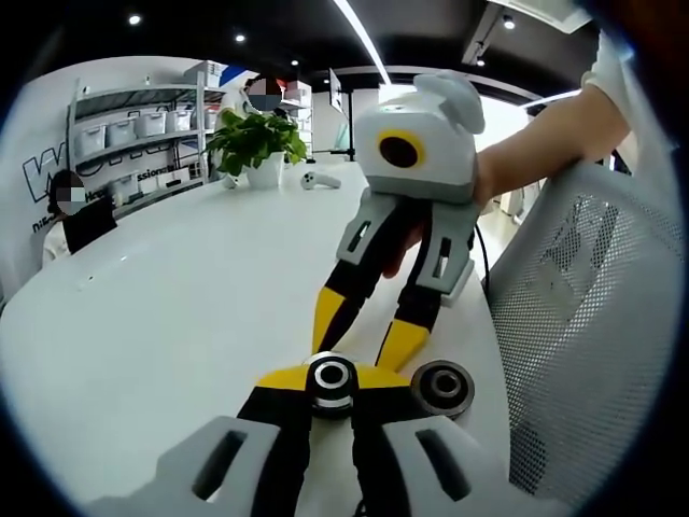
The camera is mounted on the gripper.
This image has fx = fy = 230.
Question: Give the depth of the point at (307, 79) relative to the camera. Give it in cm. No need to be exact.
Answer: 404 centimeters.

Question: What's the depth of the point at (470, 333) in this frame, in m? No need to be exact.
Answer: 0.17 meters.

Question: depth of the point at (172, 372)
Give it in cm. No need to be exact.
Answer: 13 centimeters.

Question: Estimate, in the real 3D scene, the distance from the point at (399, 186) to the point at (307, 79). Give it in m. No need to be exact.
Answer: 5.80 meters.

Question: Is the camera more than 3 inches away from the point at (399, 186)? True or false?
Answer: True.

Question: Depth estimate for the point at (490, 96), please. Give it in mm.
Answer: 3547 millimeters.

